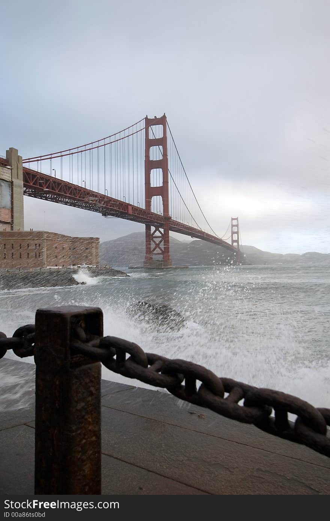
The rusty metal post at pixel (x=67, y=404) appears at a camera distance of 123 centimeters.
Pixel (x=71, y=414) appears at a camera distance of 122 centimeters.
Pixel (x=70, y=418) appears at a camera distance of 122 centimeters.
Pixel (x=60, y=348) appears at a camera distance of 124 centimeters.
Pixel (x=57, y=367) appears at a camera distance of 124 centimeters.
